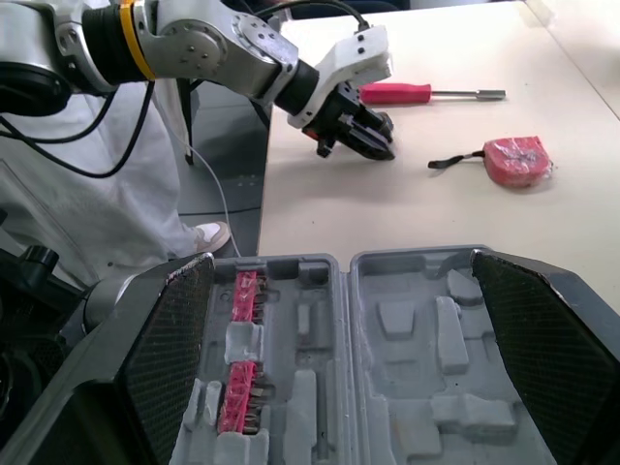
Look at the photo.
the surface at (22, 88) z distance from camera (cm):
27
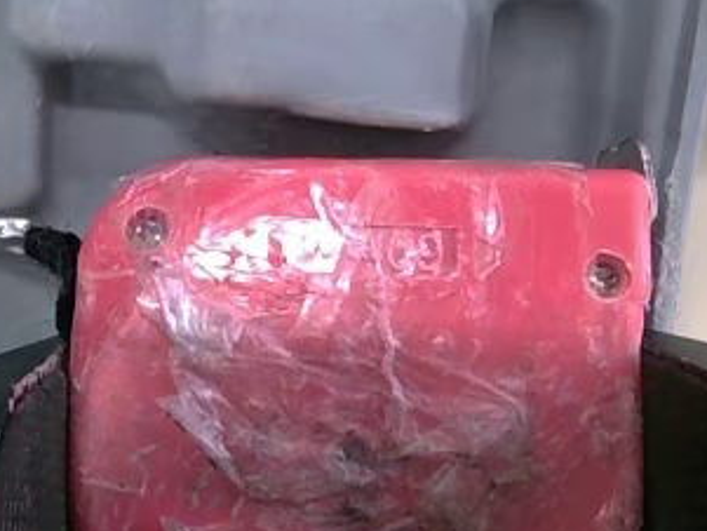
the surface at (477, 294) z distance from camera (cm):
9
